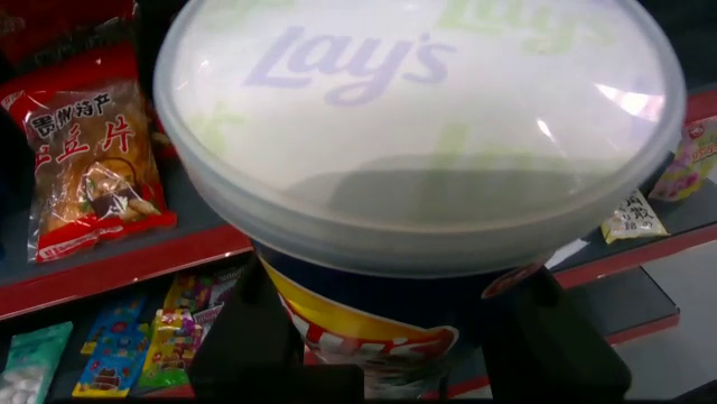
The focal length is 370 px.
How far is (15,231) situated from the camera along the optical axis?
50.8cm

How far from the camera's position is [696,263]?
124.3 centimetres

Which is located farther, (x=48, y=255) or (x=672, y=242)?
(x=672, y=242)

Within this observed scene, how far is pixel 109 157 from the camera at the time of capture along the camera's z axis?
0.445 metres

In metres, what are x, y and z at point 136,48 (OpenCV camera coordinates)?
(-0.317, -0.226, 0.514)

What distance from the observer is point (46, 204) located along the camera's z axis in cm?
45.0

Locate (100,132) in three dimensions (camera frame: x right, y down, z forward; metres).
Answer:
(-0.325, -0.094, 0.454)

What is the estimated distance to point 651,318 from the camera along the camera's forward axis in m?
1.077

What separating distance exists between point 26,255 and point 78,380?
0.464 m

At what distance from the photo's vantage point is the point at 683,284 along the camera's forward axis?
3.943ft

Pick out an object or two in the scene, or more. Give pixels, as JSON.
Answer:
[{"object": "held can", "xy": [415, 112]}]

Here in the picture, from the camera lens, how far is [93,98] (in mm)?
471

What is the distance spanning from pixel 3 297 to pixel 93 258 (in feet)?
0.404

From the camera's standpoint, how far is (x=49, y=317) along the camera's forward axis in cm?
87.0

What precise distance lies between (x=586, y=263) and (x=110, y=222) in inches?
34.28

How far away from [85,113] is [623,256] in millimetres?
1016
